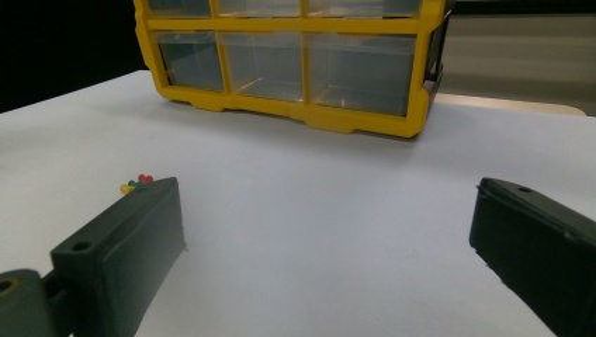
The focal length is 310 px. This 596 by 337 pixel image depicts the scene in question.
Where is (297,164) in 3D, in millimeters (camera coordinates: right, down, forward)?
(0, -3, 300)

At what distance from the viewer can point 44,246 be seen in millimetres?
225

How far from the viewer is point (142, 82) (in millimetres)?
583

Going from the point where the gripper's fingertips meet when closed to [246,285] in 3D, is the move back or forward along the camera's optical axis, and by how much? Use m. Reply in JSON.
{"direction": "forward", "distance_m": 0.073}

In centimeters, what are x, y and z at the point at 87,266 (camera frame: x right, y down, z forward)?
(-3.8, 1.8, 5.5)

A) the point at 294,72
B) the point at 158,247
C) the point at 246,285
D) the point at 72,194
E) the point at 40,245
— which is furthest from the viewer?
the point at 294,72

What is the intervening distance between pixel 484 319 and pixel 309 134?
0.801ft

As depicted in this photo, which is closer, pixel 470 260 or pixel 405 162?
pixel 470 260

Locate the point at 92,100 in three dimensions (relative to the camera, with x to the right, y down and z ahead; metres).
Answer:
(-0.343, -0.113, 0.507)

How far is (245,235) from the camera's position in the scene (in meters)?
0.22

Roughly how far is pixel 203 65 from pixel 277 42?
13.6cm

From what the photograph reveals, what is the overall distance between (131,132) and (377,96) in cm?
30.5

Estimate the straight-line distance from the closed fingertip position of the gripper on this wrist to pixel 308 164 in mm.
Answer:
186

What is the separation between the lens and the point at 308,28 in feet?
1.03

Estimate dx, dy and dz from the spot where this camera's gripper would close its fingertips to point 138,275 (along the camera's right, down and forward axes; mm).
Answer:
(-45, 18, -44)

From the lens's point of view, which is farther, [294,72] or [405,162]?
[294,72]

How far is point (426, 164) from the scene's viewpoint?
28.7 centimetres

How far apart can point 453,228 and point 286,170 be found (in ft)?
0.49

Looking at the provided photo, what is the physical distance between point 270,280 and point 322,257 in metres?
0.04

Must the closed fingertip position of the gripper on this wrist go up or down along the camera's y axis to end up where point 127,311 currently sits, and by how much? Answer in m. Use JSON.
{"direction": "down", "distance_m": 0.024}

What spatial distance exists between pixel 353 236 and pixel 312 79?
0.666ft

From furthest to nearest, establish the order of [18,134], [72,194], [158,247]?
[18,134], [72,194], [158,247]

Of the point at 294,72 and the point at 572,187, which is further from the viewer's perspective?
the point at 294,72

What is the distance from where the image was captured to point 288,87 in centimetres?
37.3

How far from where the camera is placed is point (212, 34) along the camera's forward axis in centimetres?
37.3

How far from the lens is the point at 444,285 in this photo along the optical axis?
6.95 inches

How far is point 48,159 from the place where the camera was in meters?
0.34
